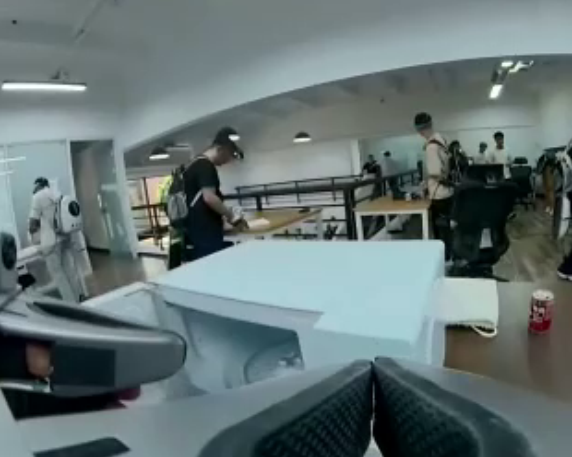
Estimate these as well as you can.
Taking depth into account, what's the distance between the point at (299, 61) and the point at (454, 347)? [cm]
I get 327.6 centimeters.
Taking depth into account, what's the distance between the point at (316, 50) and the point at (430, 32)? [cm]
I get 125.7 centimeters.
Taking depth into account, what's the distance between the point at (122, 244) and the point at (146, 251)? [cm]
I get 82.6 centimeters.
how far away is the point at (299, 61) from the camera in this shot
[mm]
2940 millimeters from the camera.
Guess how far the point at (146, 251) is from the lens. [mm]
Depth: 5481 millimeters.
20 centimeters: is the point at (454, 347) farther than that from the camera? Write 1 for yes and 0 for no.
1
